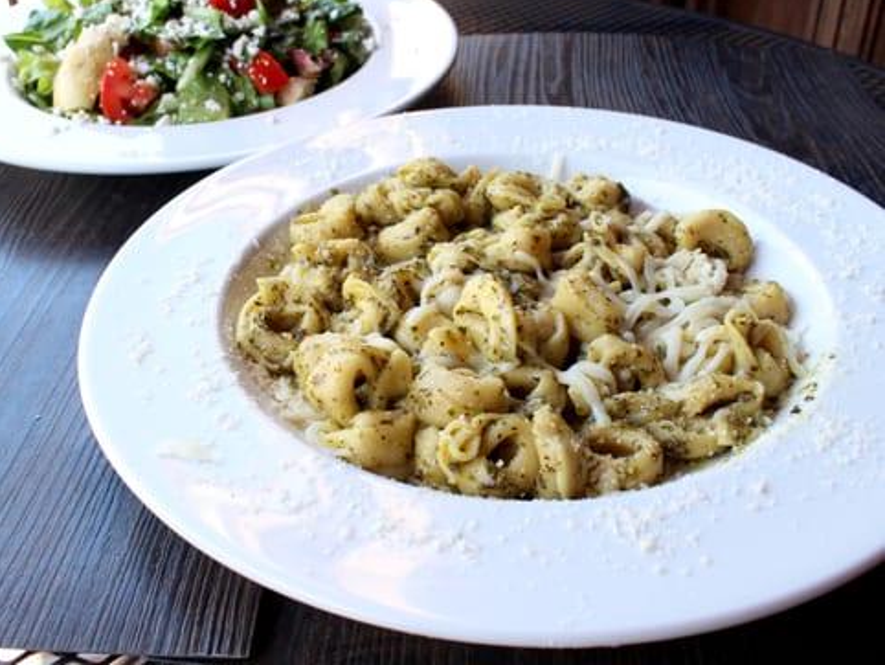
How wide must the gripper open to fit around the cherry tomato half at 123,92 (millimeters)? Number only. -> 29
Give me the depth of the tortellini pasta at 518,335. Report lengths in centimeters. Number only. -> 55.7
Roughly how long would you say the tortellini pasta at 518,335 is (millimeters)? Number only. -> 205
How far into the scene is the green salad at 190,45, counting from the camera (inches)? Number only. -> 30.1
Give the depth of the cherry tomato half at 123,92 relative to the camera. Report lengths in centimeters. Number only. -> 73.7
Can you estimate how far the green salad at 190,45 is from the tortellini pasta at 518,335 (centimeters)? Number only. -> 28.7
